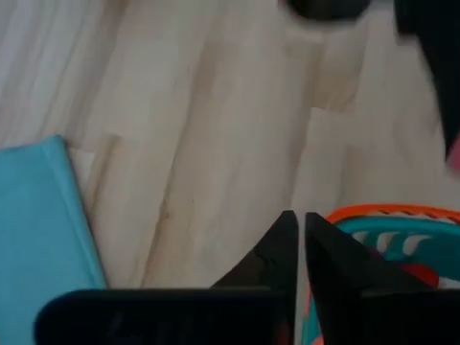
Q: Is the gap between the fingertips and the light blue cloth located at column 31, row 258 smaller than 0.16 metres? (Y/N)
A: N
